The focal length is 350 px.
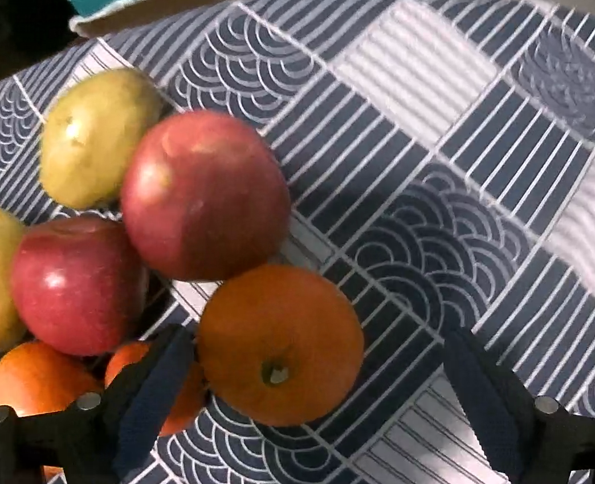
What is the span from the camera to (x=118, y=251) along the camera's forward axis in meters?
0.130

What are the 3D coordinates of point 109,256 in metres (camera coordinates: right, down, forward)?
(-0.075, 0.006, 0.125)

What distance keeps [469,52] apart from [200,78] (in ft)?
0.518

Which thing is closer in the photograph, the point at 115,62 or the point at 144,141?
the point at 144,141

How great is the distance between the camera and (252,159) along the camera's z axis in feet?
0.392

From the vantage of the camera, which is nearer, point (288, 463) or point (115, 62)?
point (288, 463)

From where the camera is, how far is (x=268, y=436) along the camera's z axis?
0.147 meters

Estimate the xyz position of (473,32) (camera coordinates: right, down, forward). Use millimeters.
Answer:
(103, -125, 163)

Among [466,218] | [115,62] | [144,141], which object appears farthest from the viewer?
[115,62]

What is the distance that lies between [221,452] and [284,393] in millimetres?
74

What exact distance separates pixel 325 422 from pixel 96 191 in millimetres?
154

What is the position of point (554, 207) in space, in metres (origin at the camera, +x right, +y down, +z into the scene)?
(0.133, -0.017, 0.147)

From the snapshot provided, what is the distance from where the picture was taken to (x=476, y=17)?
0.163 meters

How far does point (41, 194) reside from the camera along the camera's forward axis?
0.627 ft

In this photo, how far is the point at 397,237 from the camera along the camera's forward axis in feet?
0.533

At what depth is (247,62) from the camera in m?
0.181

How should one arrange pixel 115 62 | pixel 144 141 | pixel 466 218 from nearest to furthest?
pixel 144 141
pixel 466 218
pixel 115 62

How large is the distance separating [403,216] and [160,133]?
0.380 ft

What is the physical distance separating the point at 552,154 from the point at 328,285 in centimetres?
14.7

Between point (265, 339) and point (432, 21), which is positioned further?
point (432, 21)

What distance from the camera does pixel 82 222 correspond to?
5.49 inches

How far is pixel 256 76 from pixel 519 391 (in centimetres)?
18.9

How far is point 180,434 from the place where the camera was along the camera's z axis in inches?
5.96
